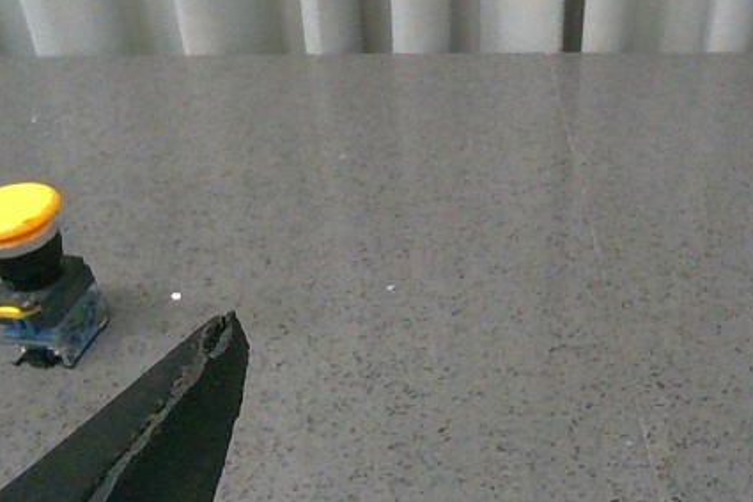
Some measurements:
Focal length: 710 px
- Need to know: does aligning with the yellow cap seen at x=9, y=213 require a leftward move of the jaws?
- Yes.
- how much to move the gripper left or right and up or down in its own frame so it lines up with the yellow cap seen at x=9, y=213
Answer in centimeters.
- Move the gripper 19.1cm left and 8.9cm down.
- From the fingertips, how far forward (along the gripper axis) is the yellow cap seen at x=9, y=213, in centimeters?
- About 16.5cm along the axis.
